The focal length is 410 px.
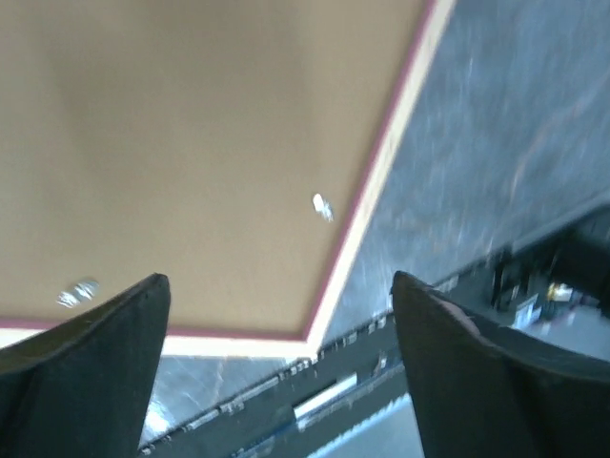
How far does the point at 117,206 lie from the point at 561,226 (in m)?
0.470

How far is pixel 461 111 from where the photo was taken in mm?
348

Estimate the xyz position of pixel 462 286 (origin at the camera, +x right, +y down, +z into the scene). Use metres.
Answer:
(0.161, 0.059, 0.430)

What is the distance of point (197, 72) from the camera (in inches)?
9.37

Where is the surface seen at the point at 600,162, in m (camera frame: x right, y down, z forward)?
(0.330, -0.074, 0.472)

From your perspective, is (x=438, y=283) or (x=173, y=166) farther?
(x=438, y=283)

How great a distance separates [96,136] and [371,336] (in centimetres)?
28.7

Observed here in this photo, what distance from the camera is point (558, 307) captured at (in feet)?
1.714

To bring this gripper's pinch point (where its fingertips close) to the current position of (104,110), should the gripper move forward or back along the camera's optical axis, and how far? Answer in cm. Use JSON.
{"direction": "forward", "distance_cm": 7.2}

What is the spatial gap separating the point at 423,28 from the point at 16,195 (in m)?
0.285

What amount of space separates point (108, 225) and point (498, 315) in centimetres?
41.7

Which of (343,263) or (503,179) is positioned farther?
(503,179)

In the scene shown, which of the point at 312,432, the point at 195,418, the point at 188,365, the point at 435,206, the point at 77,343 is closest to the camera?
the point at 77,343

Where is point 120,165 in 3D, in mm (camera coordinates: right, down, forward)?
(-108, -37, 236)

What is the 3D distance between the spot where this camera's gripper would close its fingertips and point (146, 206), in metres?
0.140

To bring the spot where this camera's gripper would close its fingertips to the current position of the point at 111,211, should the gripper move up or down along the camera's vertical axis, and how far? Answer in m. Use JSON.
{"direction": "up", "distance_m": 0.030}

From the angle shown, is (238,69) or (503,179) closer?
(238,69)

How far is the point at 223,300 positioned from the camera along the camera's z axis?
0.985ft

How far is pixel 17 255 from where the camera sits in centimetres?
22.5

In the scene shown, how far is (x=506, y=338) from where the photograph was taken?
3.49 inches

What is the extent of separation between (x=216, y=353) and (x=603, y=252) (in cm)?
40.6

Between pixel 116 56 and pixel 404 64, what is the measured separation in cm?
19.6

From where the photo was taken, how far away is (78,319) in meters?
0.098

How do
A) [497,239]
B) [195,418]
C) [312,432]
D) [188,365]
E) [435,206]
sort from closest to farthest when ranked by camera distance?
[188,365] < [195,418] < [435,206] < [312,432] < [497,239]

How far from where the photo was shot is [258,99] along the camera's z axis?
0.261m

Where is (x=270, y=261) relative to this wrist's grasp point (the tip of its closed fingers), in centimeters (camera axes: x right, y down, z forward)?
(-1.7, 0.5, 15.7)

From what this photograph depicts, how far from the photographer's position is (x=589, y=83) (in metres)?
0.414
